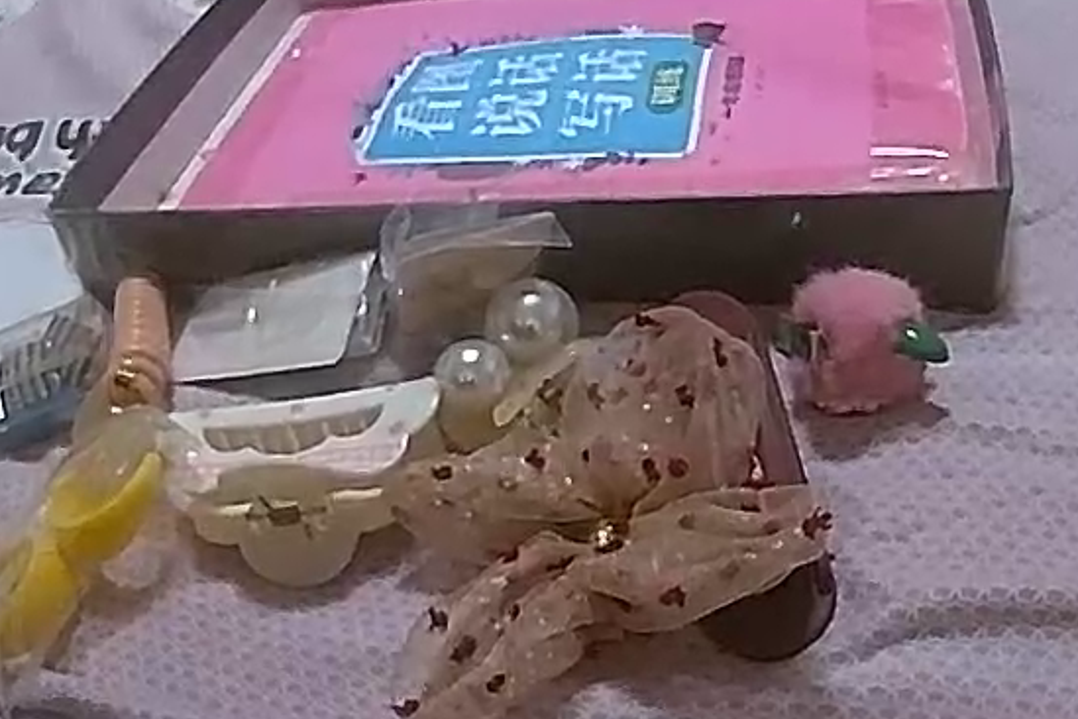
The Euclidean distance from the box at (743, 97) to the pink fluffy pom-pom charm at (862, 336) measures one hundred sixty-seven millimetres.
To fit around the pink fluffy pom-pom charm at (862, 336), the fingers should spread thirty-four millimetres.
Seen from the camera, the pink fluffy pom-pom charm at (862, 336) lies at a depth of two hundred ninety millimetres.
